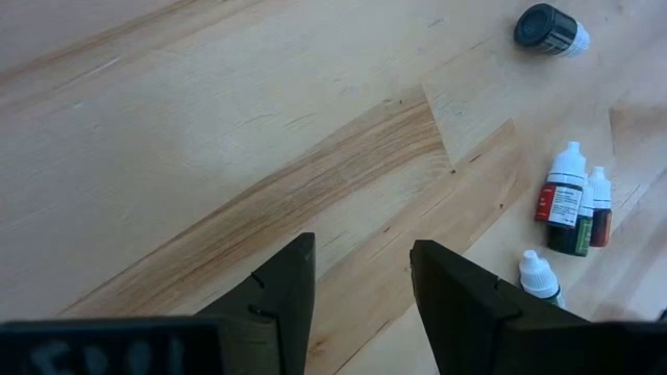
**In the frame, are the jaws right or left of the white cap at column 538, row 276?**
left

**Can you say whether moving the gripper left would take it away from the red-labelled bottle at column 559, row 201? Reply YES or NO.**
YES.

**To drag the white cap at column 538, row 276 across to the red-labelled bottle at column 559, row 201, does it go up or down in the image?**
up

